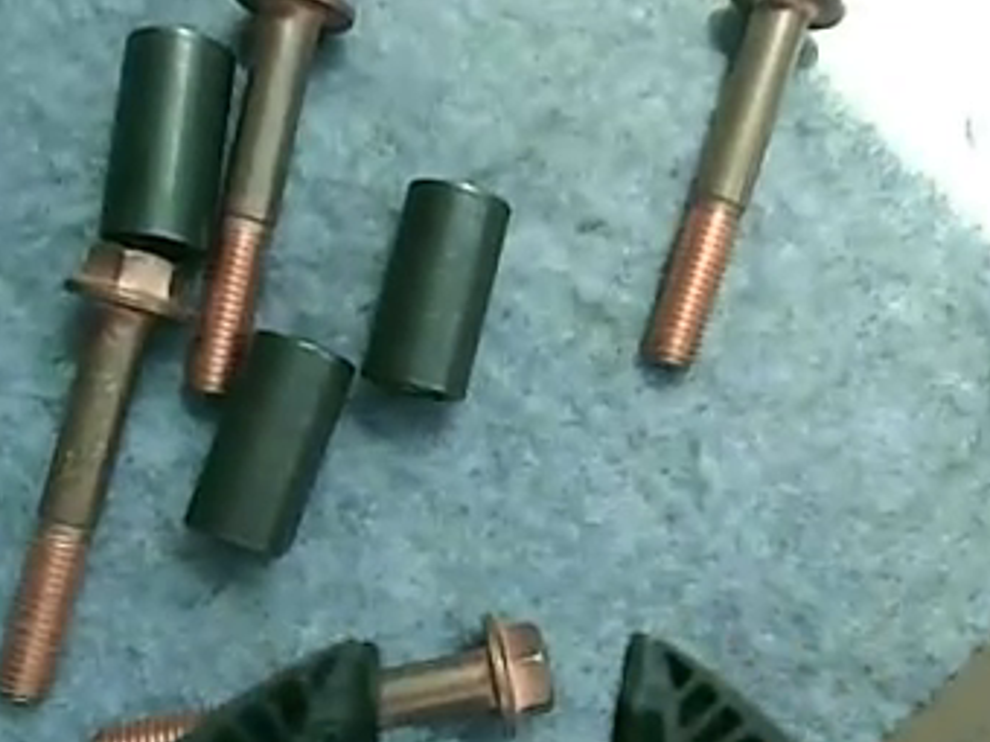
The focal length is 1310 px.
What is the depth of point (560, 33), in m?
0.23
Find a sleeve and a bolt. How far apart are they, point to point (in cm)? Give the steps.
Sleeve: pixel (275, 440), depth ≈ 20.6 cm
Bolt: pixel (738, 146), depth ≈ 22.2 cm
Difference in the image plane ≈ 9.1 cm
Depth difference = 22.2 - 20.6 = 1.6 cm
Straight-line distance = sqrt(difference in the image plane^2 + depth difference^2) = sqrt(9.1^2 + 1.6^2) = 9.2 cm
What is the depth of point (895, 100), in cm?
23.6
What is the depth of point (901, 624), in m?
0.23
